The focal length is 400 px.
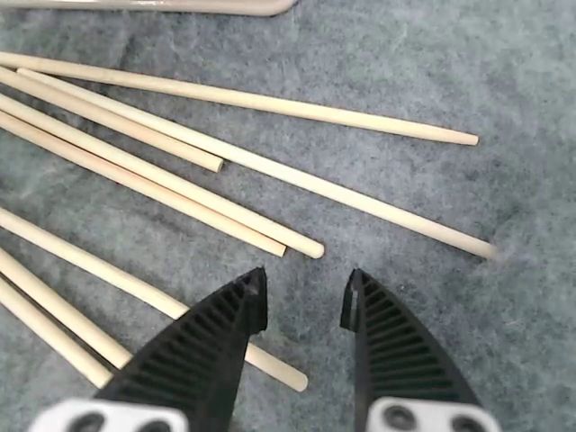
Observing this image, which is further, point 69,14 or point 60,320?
point 69,14

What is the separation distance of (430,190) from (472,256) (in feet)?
0.097

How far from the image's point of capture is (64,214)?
0.503 ft

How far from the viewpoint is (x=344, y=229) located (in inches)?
6.12

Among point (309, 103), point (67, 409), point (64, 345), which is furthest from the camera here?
point (309, 103)

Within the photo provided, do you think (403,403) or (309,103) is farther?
(309,103)

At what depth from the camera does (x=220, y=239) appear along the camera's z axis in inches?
6.01

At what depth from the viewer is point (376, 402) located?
0.078m

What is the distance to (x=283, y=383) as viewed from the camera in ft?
0.462

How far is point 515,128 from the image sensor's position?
166mm

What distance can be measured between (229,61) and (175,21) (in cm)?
3.0

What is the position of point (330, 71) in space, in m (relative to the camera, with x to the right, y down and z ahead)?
(0.014, -0.061, 0.171)

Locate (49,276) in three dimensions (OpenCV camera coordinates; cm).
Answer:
(-9.0, 2.2, 14.8)

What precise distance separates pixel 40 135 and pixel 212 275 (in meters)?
0.088

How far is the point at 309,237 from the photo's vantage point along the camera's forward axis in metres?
0.154

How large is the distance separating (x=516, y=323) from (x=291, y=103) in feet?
0.389

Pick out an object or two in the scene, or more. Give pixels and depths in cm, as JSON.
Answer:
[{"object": "loose sticks", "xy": [181, 193], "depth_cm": 15.4}]

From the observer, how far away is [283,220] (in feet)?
0.511
